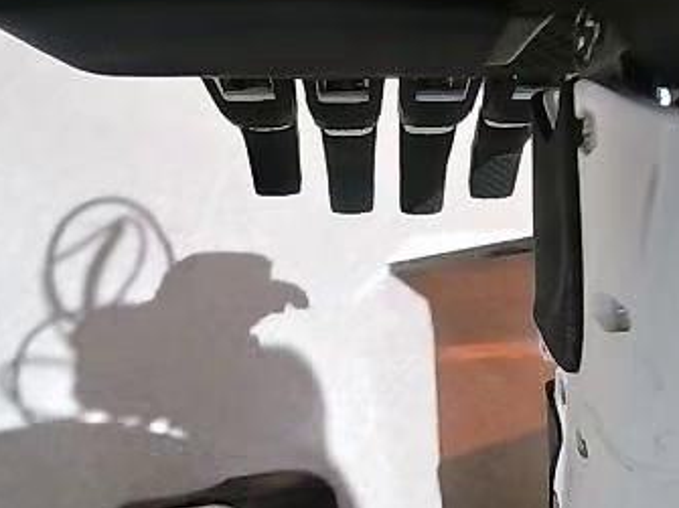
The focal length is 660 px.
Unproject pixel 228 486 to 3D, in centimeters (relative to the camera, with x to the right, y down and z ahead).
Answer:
(-8.7, 18.3, 52.6)

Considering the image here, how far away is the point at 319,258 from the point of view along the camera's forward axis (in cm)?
59.5

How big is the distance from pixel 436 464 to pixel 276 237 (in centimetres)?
24.6

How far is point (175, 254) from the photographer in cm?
56.5

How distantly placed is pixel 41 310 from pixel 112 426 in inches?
4.13

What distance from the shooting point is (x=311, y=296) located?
585mm

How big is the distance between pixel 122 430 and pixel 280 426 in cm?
12.1

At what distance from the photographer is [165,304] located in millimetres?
553

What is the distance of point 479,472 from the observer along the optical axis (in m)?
0.581

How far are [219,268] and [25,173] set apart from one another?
0.557ft

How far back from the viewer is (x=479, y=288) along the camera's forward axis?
0.622 m

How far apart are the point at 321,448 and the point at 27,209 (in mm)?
305

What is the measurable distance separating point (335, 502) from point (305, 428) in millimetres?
65

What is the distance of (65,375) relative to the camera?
524mm

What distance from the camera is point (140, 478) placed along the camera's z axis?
0.518m

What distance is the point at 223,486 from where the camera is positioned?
20.76 inches

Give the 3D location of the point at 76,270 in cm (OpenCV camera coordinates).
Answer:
(-20.8, 1.3, 54.3)

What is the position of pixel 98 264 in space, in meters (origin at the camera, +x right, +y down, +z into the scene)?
(-0.193, 0.008, 0.548)
